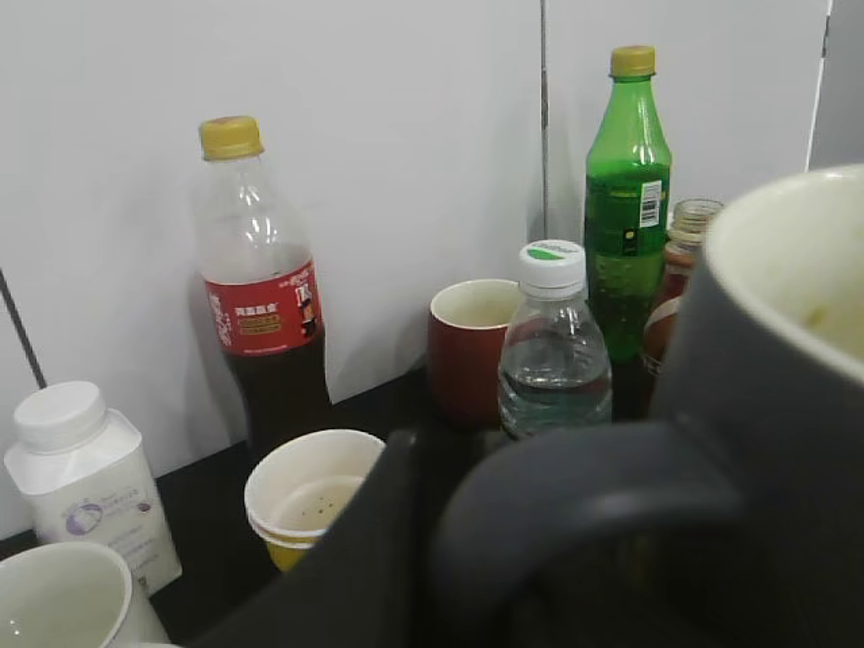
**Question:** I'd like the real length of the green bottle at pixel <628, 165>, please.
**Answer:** 9.0 inches

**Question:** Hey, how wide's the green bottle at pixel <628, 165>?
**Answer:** 2.2 inches

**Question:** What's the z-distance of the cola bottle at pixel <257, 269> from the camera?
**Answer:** 13.8 inches

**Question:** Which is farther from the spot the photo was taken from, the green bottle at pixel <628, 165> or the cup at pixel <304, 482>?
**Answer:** the green bottle

